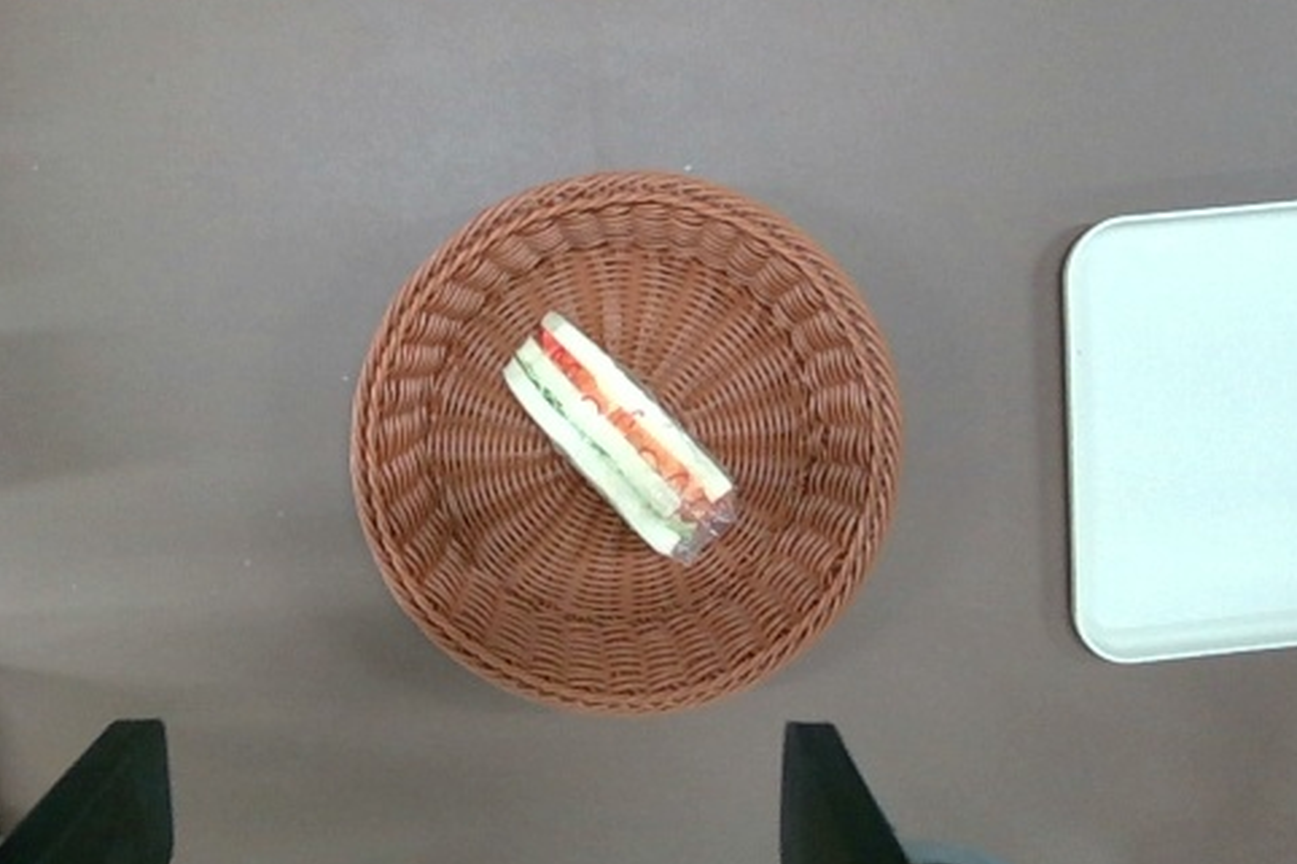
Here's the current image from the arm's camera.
The longer of the sandwich and the round reddish-brown basket at (423, 526) in real life is the round reddish-brown basket.
The round reddish-brown basket at (423, 526), as compared with the cream tray at (1255, 421), is found further to the left in the image.
To place the cream tray at (1255, 421) at the sandwich, the robot would have to move it horizontally to the left in the image.
